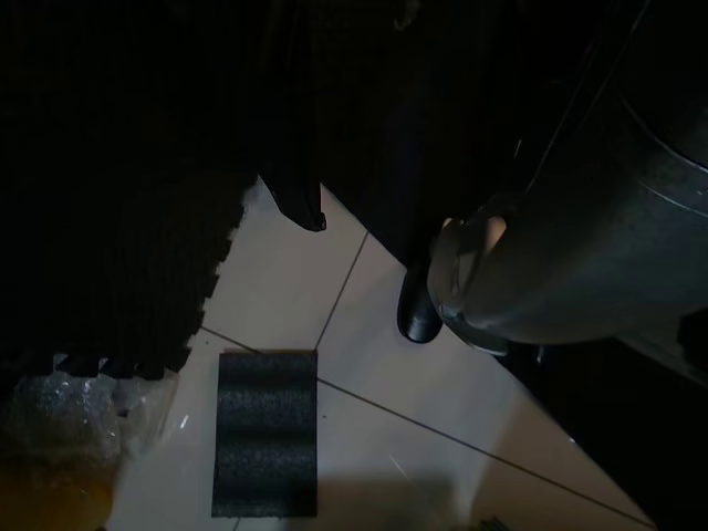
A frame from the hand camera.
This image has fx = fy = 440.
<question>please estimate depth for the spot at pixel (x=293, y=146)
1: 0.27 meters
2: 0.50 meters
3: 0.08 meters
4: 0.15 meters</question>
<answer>3</answer>
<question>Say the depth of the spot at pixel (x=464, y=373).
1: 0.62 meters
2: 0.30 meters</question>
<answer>1</answer>
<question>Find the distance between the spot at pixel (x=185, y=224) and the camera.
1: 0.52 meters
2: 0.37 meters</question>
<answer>1</answer>
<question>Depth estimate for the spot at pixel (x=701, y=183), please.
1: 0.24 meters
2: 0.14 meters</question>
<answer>2</answer>
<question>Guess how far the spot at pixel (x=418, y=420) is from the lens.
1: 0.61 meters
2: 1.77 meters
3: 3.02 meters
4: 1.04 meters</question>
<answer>1</answer>
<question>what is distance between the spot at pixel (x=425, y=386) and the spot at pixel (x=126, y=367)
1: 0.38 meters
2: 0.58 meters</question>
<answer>1</answer>
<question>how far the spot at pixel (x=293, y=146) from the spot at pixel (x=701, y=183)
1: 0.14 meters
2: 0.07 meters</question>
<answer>1</answer>
